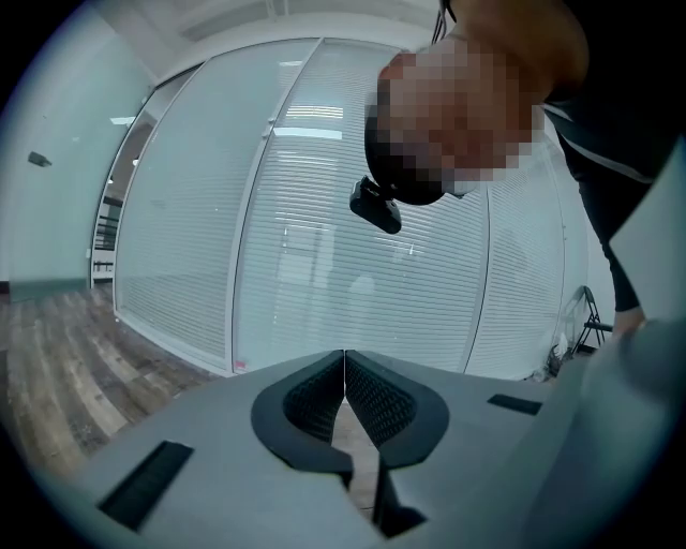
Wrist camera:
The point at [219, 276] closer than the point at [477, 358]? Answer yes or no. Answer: yes
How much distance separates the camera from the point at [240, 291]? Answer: 51 cm
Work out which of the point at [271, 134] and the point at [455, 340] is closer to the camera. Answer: the point at [271, 134]
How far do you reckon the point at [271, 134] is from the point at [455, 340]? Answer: 117 cm
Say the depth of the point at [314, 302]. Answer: 54 cm
